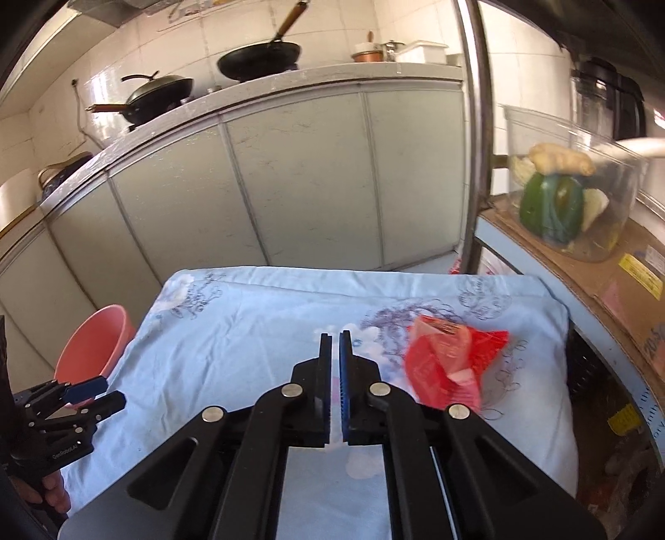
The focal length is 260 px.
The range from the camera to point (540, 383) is 145 millimeters.
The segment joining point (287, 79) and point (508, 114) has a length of 535 millimeters.
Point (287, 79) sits 506 millimeters from the camera.
